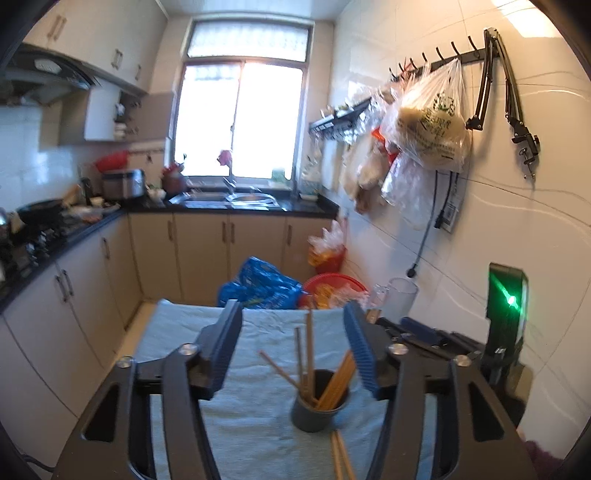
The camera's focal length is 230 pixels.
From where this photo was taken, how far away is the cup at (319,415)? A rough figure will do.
26cm
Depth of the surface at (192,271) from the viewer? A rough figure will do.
147cm
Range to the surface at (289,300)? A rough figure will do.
78cm
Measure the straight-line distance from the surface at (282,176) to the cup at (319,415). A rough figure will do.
187cm
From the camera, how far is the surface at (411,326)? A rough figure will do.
21cm
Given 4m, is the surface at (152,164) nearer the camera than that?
Yes
